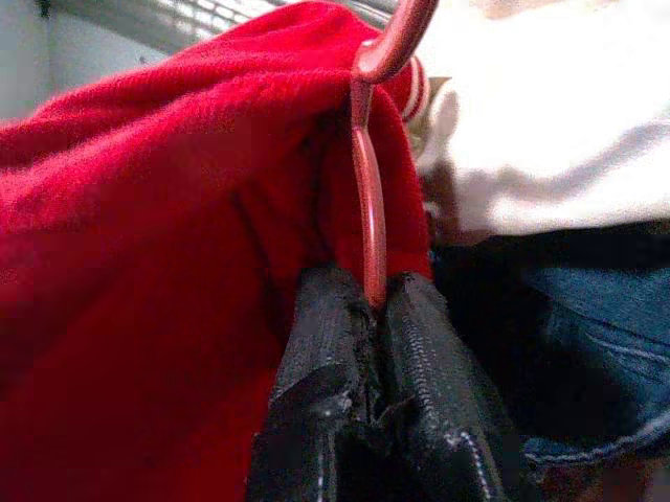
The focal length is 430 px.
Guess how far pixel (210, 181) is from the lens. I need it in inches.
3.3 inches
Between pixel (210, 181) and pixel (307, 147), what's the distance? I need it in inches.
1.2 inches
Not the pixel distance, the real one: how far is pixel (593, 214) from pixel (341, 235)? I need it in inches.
2.8 inches
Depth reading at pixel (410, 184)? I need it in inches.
4.3 inches
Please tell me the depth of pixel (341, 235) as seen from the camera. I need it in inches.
4.2 inches
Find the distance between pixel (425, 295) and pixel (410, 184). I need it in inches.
1.6 inches
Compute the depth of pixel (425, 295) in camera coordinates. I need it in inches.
3.1 inches
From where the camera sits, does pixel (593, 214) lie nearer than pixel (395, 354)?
No
